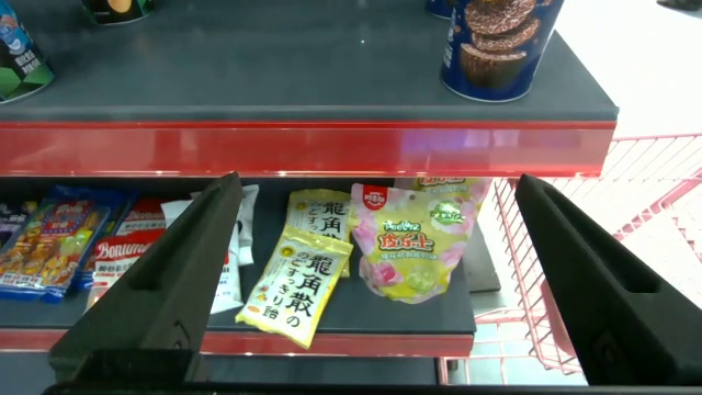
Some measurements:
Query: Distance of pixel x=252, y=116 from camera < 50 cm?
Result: Yes.
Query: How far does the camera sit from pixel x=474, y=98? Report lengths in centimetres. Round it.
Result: Roughly 25 cm.
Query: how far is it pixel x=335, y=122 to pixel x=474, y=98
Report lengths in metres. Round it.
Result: Roughly 0.10 m.
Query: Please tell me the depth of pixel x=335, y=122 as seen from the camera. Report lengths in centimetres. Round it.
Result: Roughly 24 cm.
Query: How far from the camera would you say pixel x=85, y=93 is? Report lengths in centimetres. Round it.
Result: Roughly 27 cm.
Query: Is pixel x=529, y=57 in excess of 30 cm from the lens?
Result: No.
